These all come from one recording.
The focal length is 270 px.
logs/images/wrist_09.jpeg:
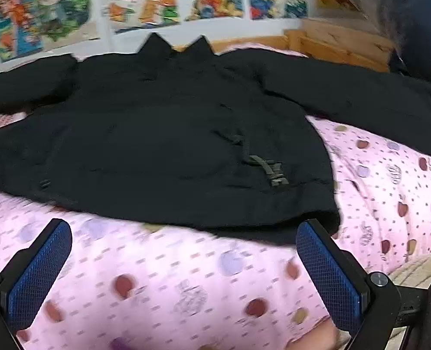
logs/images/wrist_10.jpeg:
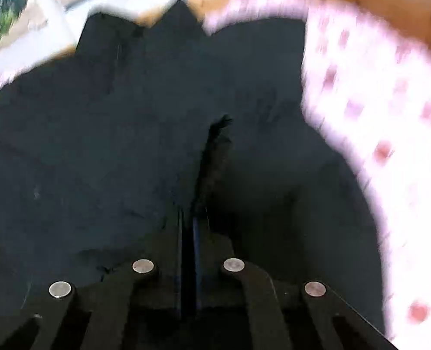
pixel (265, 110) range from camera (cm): 24.7
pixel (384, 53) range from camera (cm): 25.9
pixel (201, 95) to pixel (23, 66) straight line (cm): 70.4
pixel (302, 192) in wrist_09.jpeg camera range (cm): 22.9
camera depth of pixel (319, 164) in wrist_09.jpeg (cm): 26.1
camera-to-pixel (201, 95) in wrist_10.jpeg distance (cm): 26.9
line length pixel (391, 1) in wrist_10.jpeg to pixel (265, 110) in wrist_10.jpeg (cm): 41.2
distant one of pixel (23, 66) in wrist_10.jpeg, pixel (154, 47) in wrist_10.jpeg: pixel (23, 66) in wrist_10.jpeg
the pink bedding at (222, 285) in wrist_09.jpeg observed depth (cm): 18.5
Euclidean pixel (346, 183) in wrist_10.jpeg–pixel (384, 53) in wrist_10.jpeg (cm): 19.2
